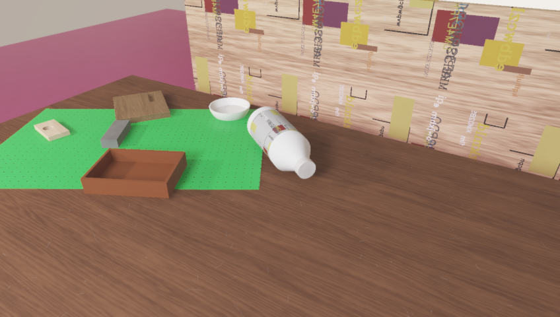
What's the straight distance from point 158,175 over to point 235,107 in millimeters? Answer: about 281 mm
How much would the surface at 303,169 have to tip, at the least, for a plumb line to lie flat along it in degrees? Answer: about 1 degree
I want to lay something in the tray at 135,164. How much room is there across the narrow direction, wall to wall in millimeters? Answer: about 84 mm
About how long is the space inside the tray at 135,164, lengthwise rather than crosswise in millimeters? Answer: about 123 mm
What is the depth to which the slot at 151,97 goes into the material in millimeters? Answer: about 5 mm
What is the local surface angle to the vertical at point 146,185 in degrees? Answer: about 2 degrees
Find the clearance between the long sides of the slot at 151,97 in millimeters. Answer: about 14 mm
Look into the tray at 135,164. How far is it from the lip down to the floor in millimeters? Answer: about 22 mm
